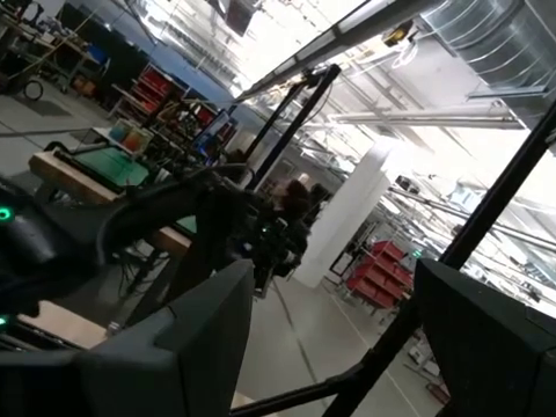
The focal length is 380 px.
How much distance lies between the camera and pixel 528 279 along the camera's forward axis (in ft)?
14.577

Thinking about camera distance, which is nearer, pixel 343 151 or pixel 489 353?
pixel 489 353

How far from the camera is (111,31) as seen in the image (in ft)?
17.336

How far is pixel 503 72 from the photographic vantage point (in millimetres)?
2319

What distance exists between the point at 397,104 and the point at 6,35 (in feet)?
16.061

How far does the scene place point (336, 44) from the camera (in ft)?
8.983

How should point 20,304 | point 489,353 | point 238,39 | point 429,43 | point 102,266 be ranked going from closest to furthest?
point 489,353, point 20,304, point 102,266, point 429,43, point 238,39

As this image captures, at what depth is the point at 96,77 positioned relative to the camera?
210.94 inches

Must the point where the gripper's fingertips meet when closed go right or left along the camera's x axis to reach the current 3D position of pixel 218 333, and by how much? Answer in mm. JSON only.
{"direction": "left", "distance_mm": 30}

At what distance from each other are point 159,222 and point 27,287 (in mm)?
133

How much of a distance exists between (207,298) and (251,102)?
212.39 inches

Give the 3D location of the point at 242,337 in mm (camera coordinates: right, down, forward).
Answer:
(-8, 32, 93)

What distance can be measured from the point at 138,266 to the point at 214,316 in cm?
299.3

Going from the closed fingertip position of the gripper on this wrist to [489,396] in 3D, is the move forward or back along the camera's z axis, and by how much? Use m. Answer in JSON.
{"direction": "back", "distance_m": 0.040}

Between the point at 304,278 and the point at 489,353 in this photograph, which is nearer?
the point at 489,353

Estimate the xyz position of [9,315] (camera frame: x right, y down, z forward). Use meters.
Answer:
(-0.224, 0.090, 0.329)

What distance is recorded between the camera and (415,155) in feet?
16.448

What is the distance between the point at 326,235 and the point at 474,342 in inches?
206.84

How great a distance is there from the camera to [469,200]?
4.792 metres

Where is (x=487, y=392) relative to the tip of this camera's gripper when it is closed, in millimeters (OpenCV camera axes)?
(23, 16, -39)

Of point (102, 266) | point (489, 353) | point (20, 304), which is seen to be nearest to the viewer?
point (489, 353)

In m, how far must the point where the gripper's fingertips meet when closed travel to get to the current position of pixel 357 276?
5.913

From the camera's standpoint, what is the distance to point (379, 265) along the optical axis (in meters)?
5.663

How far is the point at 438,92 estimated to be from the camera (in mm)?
3861

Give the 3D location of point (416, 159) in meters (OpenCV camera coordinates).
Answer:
(1.907, -0.677, 5.030)

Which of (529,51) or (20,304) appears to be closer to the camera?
(20,304)

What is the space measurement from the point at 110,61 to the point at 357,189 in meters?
3.832
